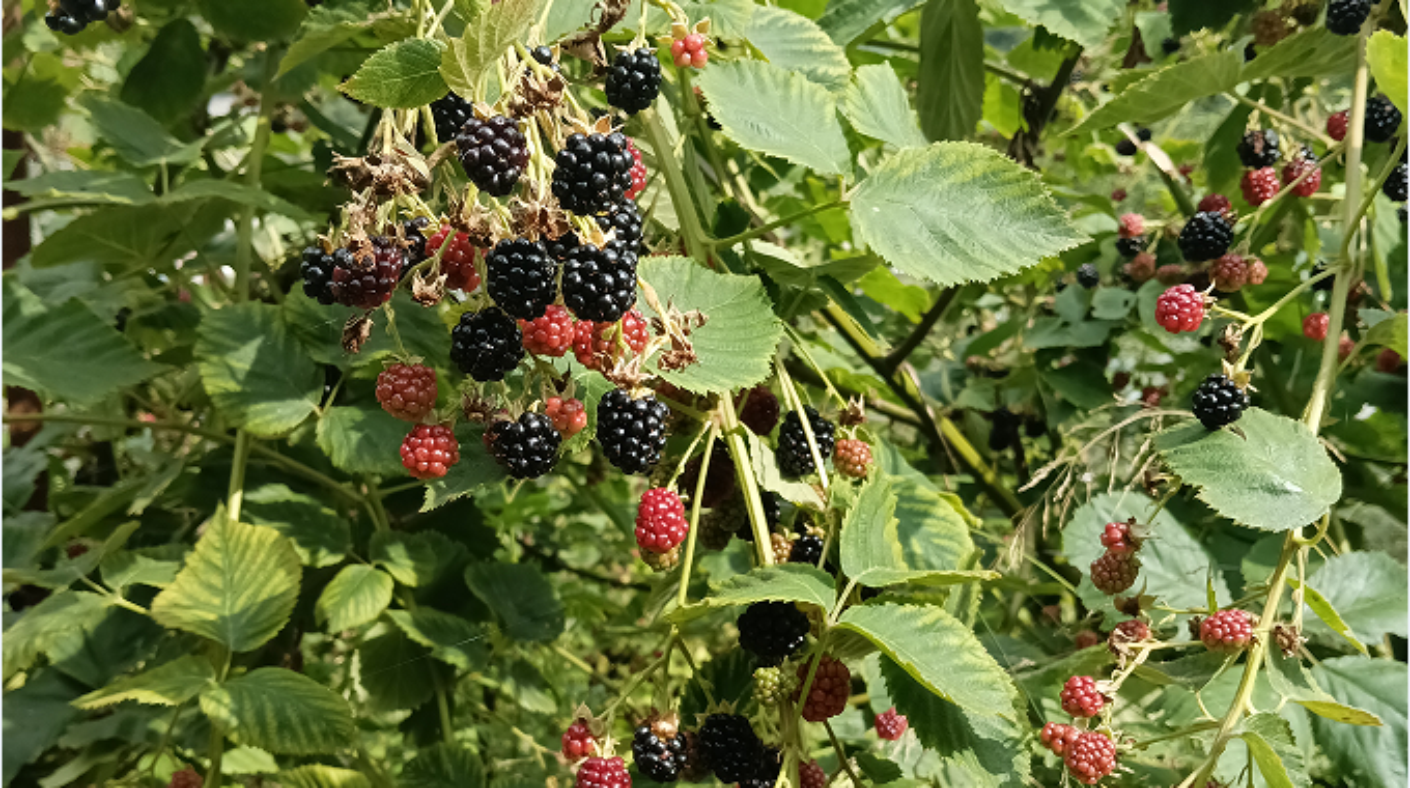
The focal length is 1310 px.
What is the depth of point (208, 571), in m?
0.441
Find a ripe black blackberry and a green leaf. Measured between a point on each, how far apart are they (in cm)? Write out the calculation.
Ripe black blackberry: at (631, 430), depth ~ 33.8 cm
Green leaf: at (959, 214), depth ~ 38.2 cm
Gap in the image plane ~ 11.2 cm
Depth gap = 38.2 - 33.8 = 4.4 cm
Straight-line distance = sqrt(gap in the image plane**2 + depth gap**2) = sqrt(11.2**2 + 4.4**2) = 12.0 cm
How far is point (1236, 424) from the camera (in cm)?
41.0
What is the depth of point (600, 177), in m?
0.301
